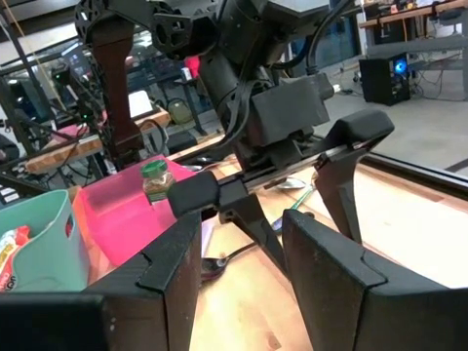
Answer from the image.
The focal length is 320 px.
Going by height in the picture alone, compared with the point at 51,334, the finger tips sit higher.
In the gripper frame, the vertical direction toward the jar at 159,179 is down.
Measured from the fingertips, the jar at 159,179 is 0.430 m away.
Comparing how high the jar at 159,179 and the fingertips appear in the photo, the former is higher.
